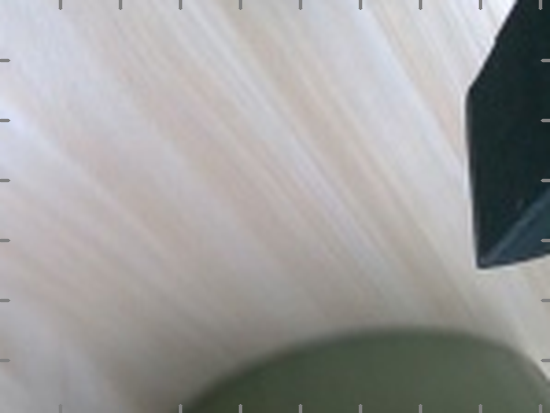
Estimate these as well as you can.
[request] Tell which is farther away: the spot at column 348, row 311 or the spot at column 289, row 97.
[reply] spot at column 348, row 311
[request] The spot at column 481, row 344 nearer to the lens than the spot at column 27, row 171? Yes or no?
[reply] no
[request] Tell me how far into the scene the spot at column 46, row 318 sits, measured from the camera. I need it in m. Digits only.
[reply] 0.24
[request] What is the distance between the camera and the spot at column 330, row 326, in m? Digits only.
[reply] 0.26
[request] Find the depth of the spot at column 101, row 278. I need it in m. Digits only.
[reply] 0.23
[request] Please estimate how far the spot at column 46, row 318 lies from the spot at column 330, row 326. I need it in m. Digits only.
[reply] 0.09
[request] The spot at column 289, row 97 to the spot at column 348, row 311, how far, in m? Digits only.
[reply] 0.08
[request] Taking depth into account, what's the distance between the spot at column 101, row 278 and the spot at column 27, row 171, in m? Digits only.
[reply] 0.04
